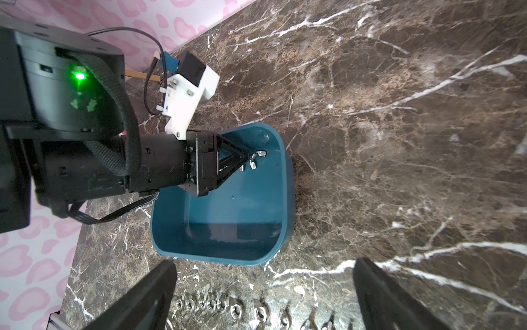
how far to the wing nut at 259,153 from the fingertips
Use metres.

0.222 m

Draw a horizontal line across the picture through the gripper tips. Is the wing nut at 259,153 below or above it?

above

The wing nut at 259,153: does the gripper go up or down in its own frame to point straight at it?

down

